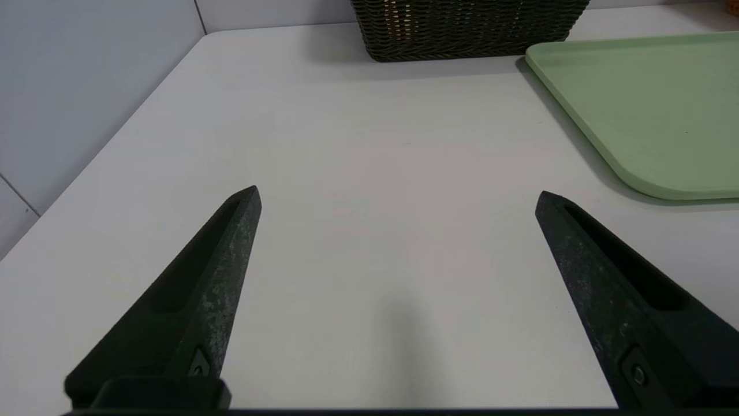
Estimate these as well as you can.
Prompt: Is pixel <417, 241> farther from the camera than the dark basket near <467, 29>, or is it the other way around? Tell me briefly.
Response: The dark basket near <467, 29>, by depth.

Prompt: Is pixel <345, 128> farther from the camera than pixel <533, 351>, or is it the other way around? Tell me briefly.
Response: Pixel <345, 128>, by depth.

Prompt: Is pixel <335, 54> farther from the camera than pixel <654, 277>, or is it the other way around? Tell me briefly.
Response: Pixel <335, 54>, by depth.

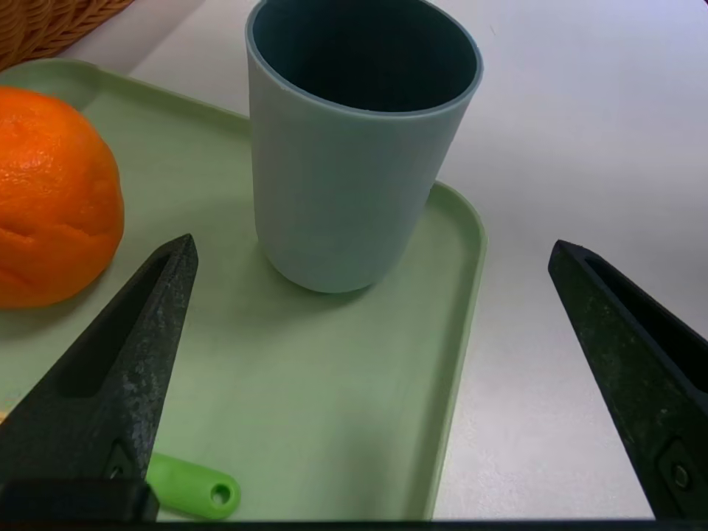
Prompt: Is the grey-blue cup near <349, 163> farther from the camera than pixel <122, 111>, or is it the other way around? Tell me briefly.
Response: Pixel <122, 111>, by depth.

Prompt: Is the green handle near <192, 488> farther from the camera than pixel <614, 495>, or is it the other way around? Tell me briefly.
Response: Pixel <614, 495>, by depth.

Prompt: Is the orange near <3, 195> farther from the camera than pixel <218, 215>, or is it the other way around? Tell me briefly.
Response: Pixel <218, 215>, by depth.

